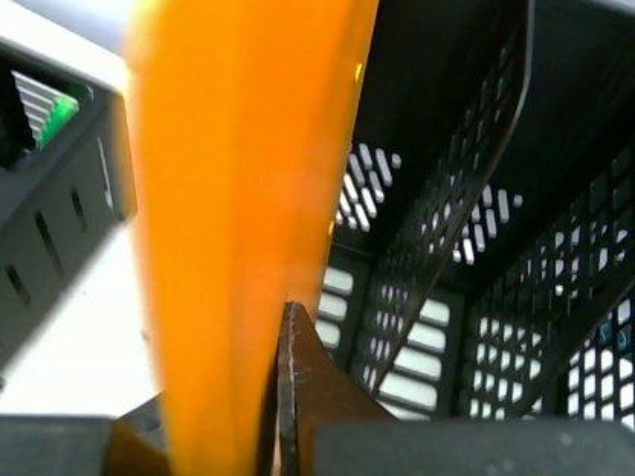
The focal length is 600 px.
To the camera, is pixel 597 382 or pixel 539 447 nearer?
pixel 539 447

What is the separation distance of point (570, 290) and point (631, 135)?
83mm

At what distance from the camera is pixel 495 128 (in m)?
0.245

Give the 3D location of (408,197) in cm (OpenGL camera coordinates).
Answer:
(5.8, 2.6, -38.9)

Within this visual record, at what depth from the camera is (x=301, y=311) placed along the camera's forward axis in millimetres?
134

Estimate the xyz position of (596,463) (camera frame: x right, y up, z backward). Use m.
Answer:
(0.015, -0.012, -0.033)

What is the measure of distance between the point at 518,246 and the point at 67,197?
0.290 m

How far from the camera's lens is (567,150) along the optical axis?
326mm

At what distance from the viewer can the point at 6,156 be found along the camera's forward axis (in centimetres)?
43.2

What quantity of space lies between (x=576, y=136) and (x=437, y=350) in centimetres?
20.2

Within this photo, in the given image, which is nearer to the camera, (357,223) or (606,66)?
(606,66)

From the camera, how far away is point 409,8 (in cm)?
27.7

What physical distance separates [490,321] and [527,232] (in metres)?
0.071

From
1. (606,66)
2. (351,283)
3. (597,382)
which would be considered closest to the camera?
(606,66)

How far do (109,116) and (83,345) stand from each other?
0.161 metres

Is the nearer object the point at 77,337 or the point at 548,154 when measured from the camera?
the point at 548,154

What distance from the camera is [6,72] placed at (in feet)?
1.270

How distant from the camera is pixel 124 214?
462mm

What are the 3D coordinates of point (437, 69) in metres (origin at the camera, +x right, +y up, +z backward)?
(0.060, 0.084, -0.301)

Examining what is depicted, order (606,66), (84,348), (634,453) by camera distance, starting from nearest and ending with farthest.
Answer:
(634,453) < (606,66) < (84,348)

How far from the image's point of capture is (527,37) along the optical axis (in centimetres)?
23.8

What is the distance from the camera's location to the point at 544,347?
328 mm

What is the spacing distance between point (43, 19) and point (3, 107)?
0.690 feet
